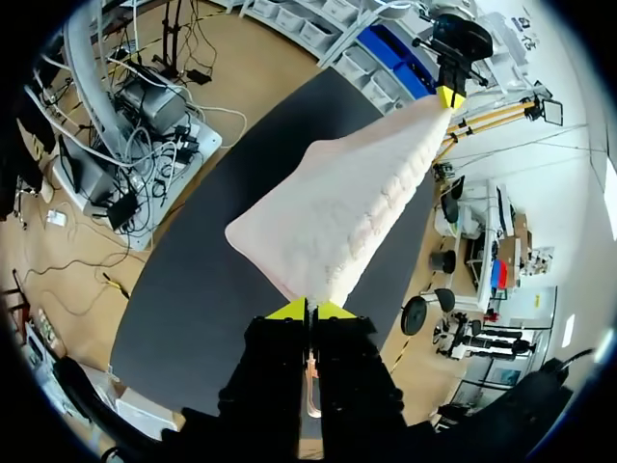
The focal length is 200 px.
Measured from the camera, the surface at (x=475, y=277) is 258.3 centimeters away.
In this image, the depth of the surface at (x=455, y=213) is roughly 156.3 centimeters.
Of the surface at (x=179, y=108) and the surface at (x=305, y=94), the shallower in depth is the surface at (x=305, y=94).
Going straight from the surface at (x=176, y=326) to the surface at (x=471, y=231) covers 323.3 centimeters.
